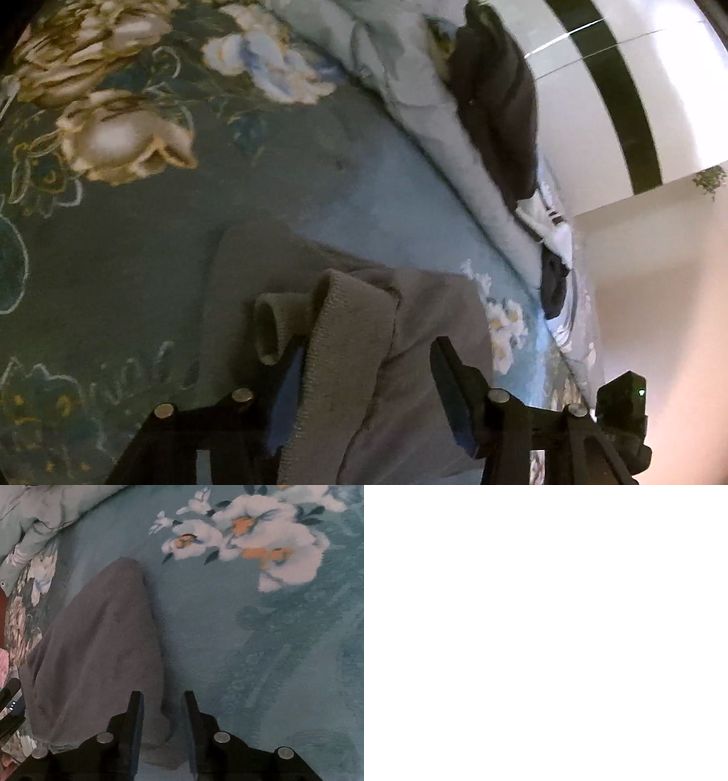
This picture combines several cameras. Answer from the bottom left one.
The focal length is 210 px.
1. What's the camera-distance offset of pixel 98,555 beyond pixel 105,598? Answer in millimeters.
By about 96 millimeters.
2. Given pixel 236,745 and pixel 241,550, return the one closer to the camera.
pixel 236,745
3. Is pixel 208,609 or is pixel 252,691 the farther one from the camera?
Pixel 208,609, I'd say.
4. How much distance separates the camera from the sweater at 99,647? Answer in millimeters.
Close to 188 millimeters.
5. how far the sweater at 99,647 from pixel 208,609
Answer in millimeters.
The distance is about 106 millimeters.
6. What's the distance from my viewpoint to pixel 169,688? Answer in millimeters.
209 millimeters, roughly.
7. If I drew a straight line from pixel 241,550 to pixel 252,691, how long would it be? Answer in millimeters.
About 122 millimeters apart.
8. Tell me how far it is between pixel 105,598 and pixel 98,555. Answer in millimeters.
About 137 millimeters.
